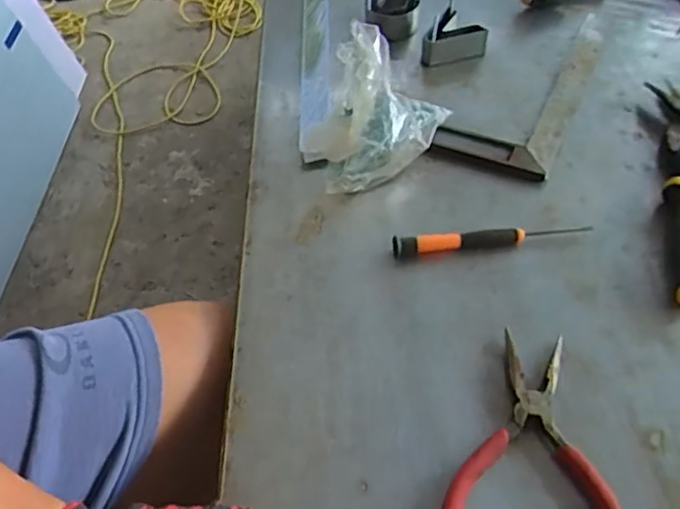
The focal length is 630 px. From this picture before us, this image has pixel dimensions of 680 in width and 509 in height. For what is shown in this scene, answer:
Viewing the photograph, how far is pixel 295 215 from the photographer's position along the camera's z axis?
0.509m

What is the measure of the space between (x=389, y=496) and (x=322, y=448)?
0.051 meters

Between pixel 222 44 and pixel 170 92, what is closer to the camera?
pixel 170 92

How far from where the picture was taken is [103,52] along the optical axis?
1.962 m

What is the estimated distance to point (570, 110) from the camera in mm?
568

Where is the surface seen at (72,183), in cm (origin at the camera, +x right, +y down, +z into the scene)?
(-71.1, -19.0, 168.3)

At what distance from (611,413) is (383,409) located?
0.458 ft

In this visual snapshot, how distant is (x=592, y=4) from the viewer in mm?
691

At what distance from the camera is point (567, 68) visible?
23.77 inches

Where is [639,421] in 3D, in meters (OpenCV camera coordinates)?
(0.182, 0.101, 0.384)

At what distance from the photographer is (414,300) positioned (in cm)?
45.0

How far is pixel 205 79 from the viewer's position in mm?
1863

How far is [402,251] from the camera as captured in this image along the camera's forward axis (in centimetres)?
47.2

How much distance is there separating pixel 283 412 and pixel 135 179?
4.409 ft

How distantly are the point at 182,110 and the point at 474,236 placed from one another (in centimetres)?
147.7

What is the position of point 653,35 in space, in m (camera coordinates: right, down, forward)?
(0.316, -0.221, 0.639)

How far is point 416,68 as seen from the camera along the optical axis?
0.618 m

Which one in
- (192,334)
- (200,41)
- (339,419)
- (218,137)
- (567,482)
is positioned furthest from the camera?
(200,41)

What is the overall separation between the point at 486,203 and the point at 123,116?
155.6cm

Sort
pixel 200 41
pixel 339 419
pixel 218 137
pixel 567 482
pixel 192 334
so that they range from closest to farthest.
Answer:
pixel 567 482, pixel 339 419, pixel 192 334, pixel 218 137, pixel 200 41

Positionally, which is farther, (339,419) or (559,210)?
(559,210)

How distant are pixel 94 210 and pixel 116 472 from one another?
124.0 centimetres

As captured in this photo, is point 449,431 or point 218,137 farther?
point 218,137
